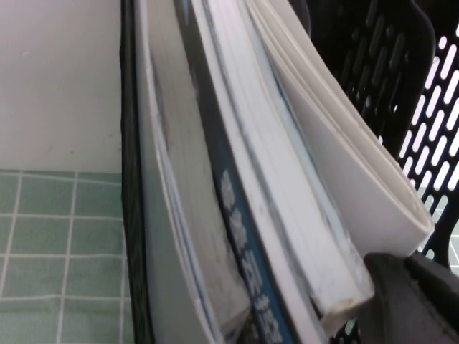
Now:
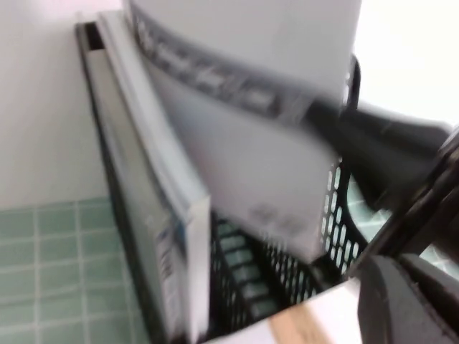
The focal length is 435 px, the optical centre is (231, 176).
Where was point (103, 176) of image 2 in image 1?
[118, 148]
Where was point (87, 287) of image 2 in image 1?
[70, 297]
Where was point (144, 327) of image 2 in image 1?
out of view
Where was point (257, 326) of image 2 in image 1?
out of view
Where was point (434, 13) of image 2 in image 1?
out of view
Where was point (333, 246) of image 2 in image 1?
hidden
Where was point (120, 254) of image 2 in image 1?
[123, 255]
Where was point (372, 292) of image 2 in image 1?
on the gripper
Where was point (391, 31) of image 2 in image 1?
out of view
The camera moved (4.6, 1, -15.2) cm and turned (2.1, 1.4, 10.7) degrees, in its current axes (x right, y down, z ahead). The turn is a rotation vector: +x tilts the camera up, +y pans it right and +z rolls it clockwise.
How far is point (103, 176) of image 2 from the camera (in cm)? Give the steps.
Same point in image 1: (118, 148)
Lens distortion: small
Corrected for the turn = (118, 148) rotated by (-2.1, -1.4, -10.7) degrees = (105, 186)
Shift in y = 186 − 176 = 10 px
Pixels from centre = 186 − 176 = 10 px
Depth = (focal length × move down − pixels from centre × move ahead) ÷ shift = (435 × 1 − 10 × (-15.2)) ÷ 10 = (435 − (-152)) ÷ 10 = 587 ÷ 10 = 58.7 cm
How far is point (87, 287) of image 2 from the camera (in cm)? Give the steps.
Same point in image 1: (70, 297)
Lens distortion: small
Corrected for the turn = (70, 297) rotated by (-2.1, -1.4, -10.7) degrees = (83, 345)
Shift in y = 345 − 287 = 58 px
Pixels from centre = 345 − 176 = 169 px
Depth = (focal length × move down − pixels from centre × move ahead) ÷ shift = (435 × 1 − 169 × (-15.2)) ÷ 58 = (435 − (-2568.8)) ÷ 58 = 3003.8 ÷ 58 = 51.8 cm
